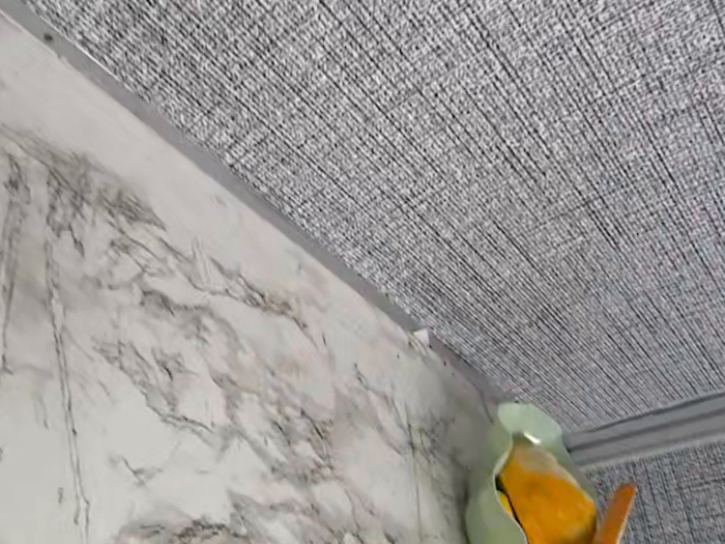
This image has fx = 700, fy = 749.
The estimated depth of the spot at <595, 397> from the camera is 86.4 cm.
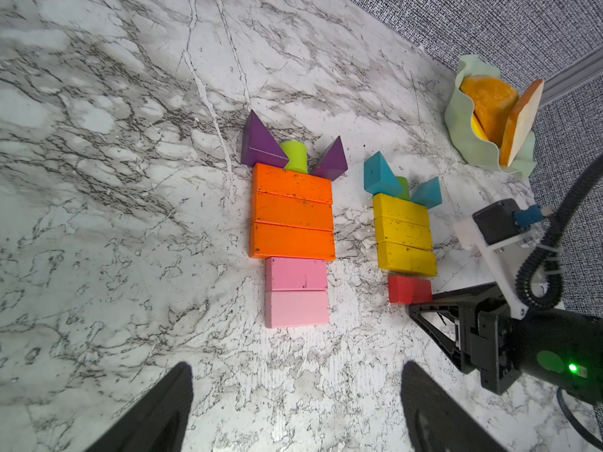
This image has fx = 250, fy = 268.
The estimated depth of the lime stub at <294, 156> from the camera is 26.8 cm.
